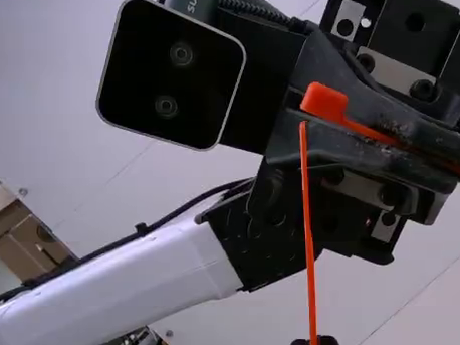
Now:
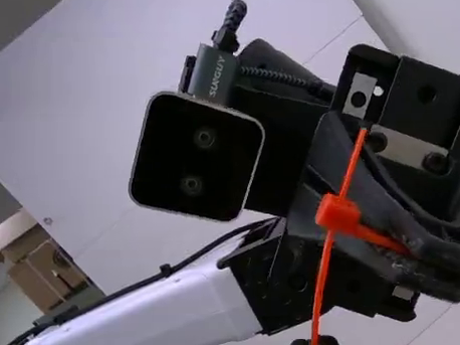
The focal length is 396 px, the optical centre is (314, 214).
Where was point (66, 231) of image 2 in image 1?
[43, 202]
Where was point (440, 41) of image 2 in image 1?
hidden
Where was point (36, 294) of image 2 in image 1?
[21, 269]
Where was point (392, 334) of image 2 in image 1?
[379, 303]
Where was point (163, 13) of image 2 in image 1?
out of view
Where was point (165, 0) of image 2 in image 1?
out of view
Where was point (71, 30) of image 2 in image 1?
out of view
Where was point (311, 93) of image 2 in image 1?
moved
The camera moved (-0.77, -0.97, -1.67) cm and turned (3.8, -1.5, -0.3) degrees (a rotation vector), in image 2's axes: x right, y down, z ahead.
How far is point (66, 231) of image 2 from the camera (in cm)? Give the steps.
Same point in image 1: (43, 202)
Lens distortion: too large to triangulate
Estimated depth ≈ 77.5 cm
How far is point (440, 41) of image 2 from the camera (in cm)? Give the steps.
Same point in image 1: hidden, so can't triangulate
Estimated depth ≈ 72.3 cm
